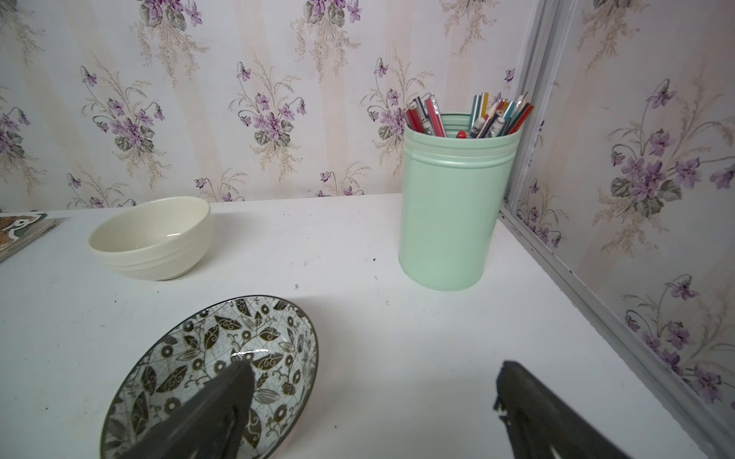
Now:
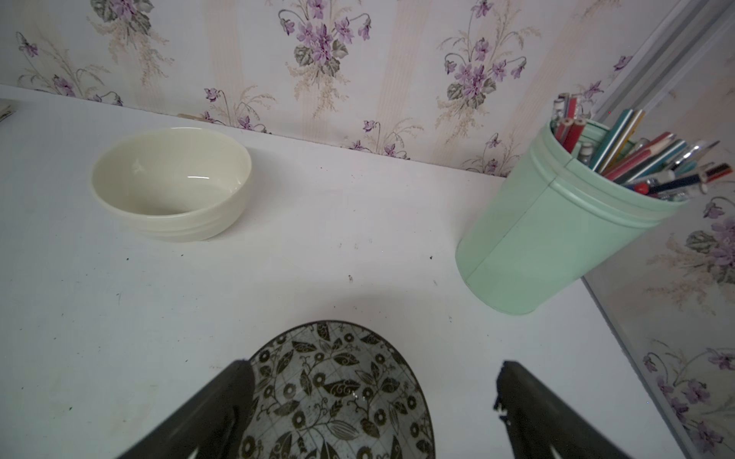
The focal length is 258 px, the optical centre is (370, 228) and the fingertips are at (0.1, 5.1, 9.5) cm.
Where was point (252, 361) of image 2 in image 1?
[176, 329]
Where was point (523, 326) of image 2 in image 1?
[464, 297]
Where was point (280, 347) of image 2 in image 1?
[203, 320]
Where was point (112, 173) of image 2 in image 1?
[105, 235]
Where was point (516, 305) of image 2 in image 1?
[453, 278]
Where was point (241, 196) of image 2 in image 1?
[198, 232]
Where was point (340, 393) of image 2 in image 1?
[267, 366]
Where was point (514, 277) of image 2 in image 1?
[431, 248]
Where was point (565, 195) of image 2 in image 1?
[426, 162]
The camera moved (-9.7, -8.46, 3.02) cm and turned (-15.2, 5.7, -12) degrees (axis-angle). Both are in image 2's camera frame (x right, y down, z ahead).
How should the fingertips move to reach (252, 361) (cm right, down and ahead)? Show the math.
Same point in image 1: (176, 329)
Lens distortion: small
With the camera's turn undone = (176, 329) rotated by (15.2, -5.7, 12) degrees = (133, 216)
Disparity in y = 216 - 361 = -145 px
Pixels from centre = 216 - 228 = -12 px
Depth = (focal length * move down - pixels from centre * move ahead) / disparity = (258 * (-8.46) - (-12) * 3.02) / (-145) = (-2182.68 - (-36.24)) / (-145) = -2146.44 / (-145) = 14.8 cm
Right of the camera ≈ -6.8 cm
Down from the camera ≈ 7.2 cm
Offset = (right, down, depth) - fingertips = (-6.8, 7.2, 14.8) - (0.1, 5.1, 9.5) = (-6.9, 2.1, 5.3) cm
Between the fingers? no
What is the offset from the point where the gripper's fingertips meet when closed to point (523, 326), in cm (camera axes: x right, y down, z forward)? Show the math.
Same point in image 1: (464, 297)
Lens distortion: small
With the camera's turn undone = (464, 297) rotated by (15.2, -5.7, 12) degrees = (424, 241)
Disparity in x = 424 - 523 = -99 px
Pixels from centre = 424 - 370 = 54 px
Depth = (focal length * move right - pixels from centre * move ahead) / disparity = (258 * (-9.7) - 54 * 3.02) / (-99) = (-2502.6 - 163.08) / (-99) = -2665.68 / (-99) = 26.9 cm
Right of the camera ≈ 15.9 cm
Down from the camera ≈ 9.5 cm
Offset = (right, down, depth) - fingertips = (15.9, 9.5, 26.9) - (0.1, 5.1, 9.5) = (15.8, 4.4, 17.4) cm
Between the fingers? no
